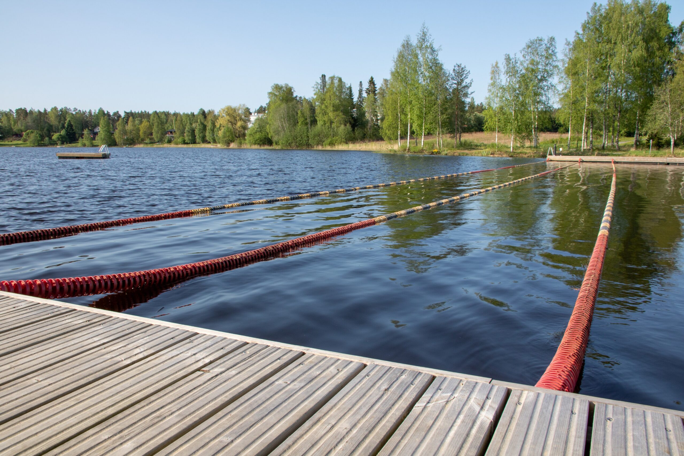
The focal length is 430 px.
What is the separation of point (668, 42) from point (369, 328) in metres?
46.5

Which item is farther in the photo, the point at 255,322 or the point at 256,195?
the point at 256,195

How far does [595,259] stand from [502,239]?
7.60 ft

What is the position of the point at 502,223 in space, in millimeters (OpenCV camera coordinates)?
(3578, -89, 9648)

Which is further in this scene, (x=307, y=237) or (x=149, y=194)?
(x=149, y=194)

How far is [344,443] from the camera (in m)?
1.86

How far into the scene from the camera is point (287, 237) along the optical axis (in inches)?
336

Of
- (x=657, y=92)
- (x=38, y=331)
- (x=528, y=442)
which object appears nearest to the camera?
(x=528, y=442)

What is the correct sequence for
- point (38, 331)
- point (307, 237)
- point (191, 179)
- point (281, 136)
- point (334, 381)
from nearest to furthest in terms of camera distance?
point (334, 381), point (38, 331), point (307, 237), point (191, 179), point (281, 136)

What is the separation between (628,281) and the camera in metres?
5.68

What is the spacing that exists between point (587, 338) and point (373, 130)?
2966 inches

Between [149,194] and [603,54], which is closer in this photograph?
[149,194]

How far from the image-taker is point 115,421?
2.04 m

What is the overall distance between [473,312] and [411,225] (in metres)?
4.94

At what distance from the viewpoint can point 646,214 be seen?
10.6 metres

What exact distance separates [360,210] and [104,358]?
9356 mm

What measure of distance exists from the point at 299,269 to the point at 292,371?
12.6 feet

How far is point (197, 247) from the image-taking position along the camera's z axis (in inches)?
305

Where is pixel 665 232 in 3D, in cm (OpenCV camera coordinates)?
(640, 9, 857)

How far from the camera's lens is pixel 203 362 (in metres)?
2.63

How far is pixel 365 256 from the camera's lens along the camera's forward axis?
7.02 m

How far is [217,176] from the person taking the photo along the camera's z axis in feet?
81.4

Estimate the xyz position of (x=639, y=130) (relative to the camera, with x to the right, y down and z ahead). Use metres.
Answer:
(26.49, -8.72, 38.62)
